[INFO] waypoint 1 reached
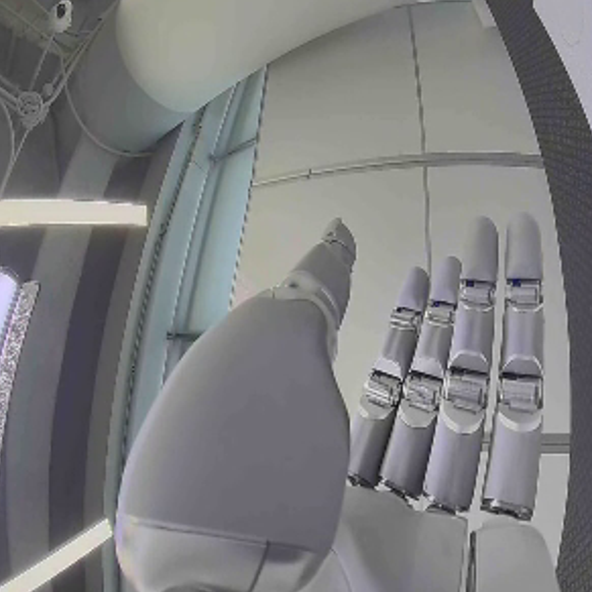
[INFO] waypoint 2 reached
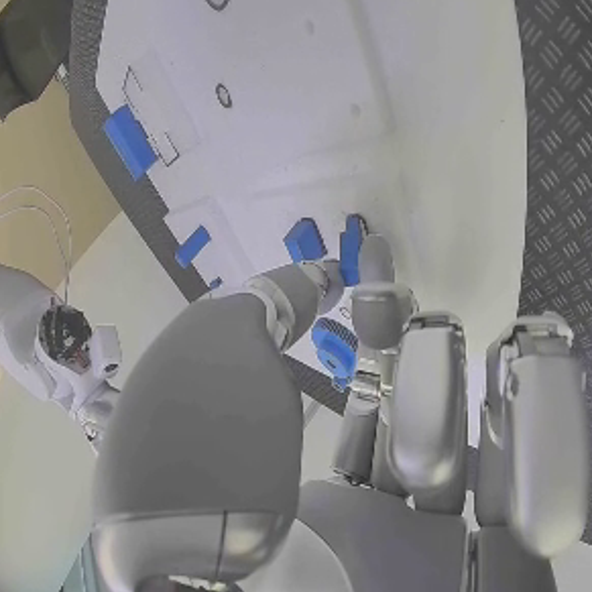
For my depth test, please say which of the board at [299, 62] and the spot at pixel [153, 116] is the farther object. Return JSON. {"value": "spot at pixel [153, 116]"}
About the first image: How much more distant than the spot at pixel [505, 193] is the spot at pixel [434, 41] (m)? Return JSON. {"value_m": 0.20}
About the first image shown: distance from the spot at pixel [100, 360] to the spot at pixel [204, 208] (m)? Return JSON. {"value_m": 1.13}
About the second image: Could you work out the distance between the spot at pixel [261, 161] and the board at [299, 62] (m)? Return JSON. {"value_m": 0.06}
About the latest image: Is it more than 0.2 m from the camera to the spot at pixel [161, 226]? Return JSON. {"value": true}
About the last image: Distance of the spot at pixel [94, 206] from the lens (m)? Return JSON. {"value_m": 1.13}
